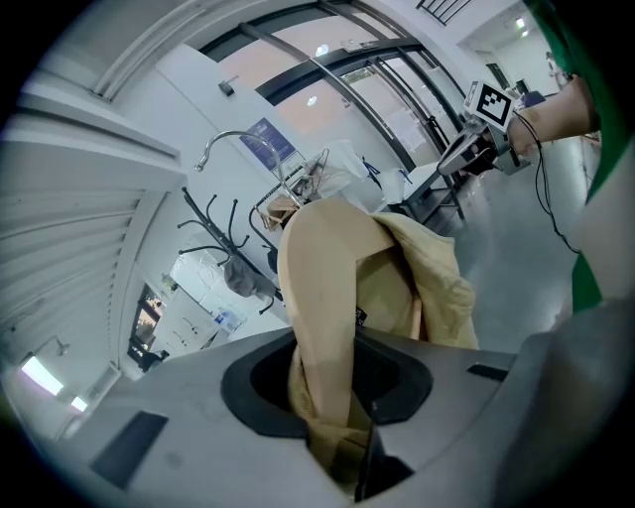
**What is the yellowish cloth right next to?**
A pale, curved hanger-like piece.

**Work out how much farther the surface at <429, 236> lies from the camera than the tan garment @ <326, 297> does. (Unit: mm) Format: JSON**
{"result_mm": 54}

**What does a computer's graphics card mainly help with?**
Drawing images and video on the screen.

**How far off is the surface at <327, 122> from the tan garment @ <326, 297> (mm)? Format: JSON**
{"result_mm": 1908}

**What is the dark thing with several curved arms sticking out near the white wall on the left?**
It looks like a coat rack with curved hooks.

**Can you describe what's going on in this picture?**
This is a tilted, fisheye view of a bright indoor room with white walls and large dark-framed windows. A pale curved hanger shape with yellowish-tan fabric is close to the camera, above a grey surface. On the right, someone's arm reaches in beside a device carrying a black and white square marker.

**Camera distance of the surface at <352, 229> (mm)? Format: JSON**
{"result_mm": 114}

